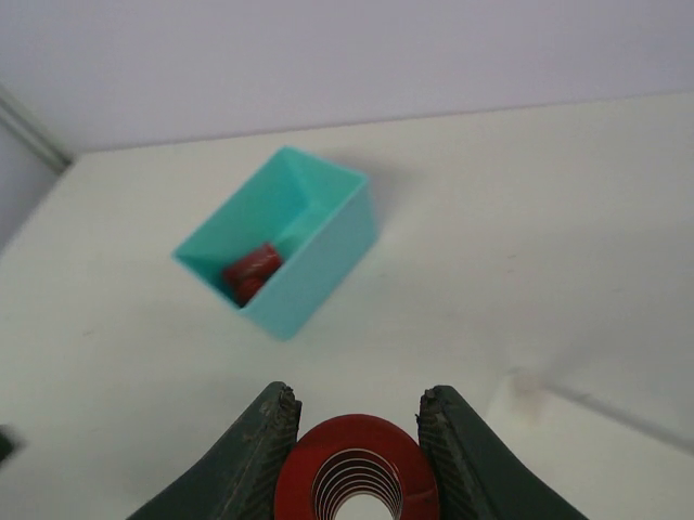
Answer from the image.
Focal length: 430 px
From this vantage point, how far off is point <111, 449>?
35.0 centimetres or so.

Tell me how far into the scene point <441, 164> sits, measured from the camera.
Looks like 42.9 centimetres.

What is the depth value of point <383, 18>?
37.5 centimetres from the camera.

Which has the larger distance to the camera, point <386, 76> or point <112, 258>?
That's point <112, 258>.

